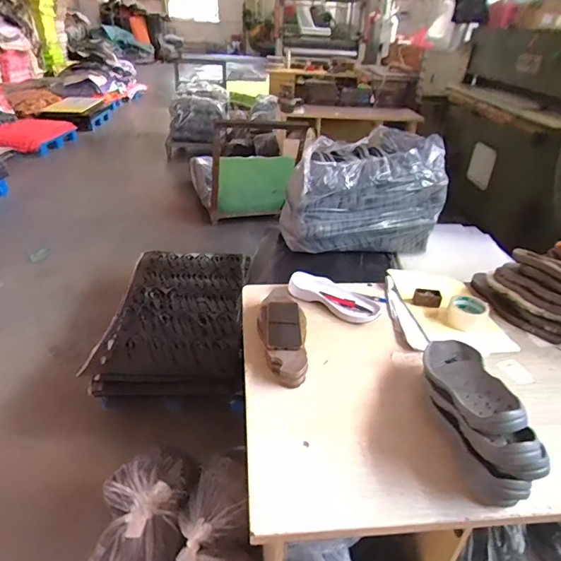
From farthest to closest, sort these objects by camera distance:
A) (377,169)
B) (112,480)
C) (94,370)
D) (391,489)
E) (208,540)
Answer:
(377,169)
(94,370)
(112,480)
(208,540)
(391,489)

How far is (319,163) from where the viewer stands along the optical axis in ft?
5.217

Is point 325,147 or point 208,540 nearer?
point 208,540

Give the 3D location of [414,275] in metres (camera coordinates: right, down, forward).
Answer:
(0.378, -0.015, 1.171)

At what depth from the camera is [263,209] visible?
2749 mm

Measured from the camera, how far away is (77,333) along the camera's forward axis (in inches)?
77.70

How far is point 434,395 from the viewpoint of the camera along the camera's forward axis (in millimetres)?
748

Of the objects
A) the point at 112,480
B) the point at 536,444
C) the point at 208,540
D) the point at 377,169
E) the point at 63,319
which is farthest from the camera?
the point at 63,319

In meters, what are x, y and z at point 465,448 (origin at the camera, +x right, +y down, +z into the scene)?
(0.296, 0.269, 0.664)

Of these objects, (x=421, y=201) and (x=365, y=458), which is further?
(x=421, y=201)

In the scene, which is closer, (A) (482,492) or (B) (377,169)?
(A) (482,492)

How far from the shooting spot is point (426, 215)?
5.458 ft

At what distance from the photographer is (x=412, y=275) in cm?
117.1

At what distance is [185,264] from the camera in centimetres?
199.6

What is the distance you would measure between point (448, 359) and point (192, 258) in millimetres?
1457

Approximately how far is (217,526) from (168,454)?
301 millimetres

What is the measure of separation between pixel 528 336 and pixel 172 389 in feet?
3.654

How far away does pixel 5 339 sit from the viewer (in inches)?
76.37

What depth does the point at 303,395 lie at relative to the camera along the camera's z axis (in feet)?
2.759

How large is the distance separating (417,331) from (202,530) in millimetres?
759

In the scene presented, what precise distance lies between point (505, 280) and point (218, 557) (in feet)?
3.267

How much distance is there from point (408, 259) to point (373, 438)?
3.688 ft

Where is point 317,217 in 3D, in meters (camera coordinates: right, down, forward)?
(0.149, -0.250, 1.660)
